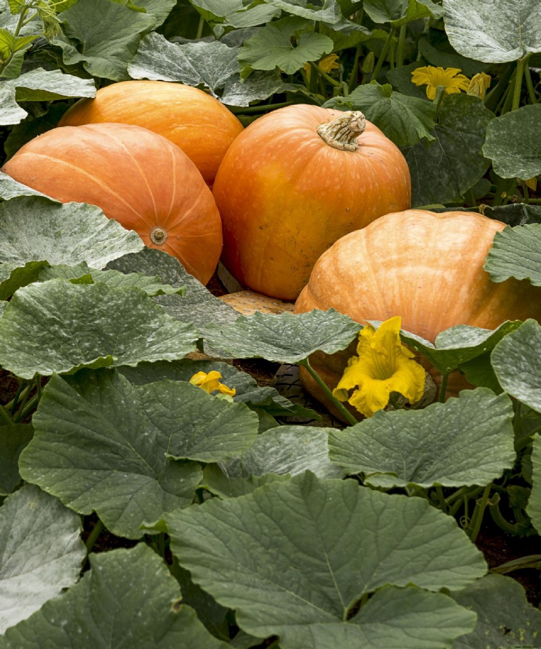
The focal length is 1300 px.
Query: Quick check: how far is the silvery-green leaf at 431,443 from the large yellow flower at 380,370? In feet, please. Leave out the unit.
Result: 0.9
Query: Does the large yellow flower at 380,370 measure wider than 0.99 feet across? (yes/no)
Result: no
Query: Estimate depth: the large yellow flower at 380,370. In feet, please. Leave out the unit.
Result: 6.0
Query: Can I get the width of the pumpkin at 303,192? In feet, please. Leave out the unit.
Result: 0.9
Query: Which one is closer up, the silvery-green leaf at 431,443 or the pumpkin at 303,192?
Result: silvery-green leaf
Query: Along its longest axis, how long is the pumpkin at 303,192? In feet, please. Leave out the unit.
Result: 1.3
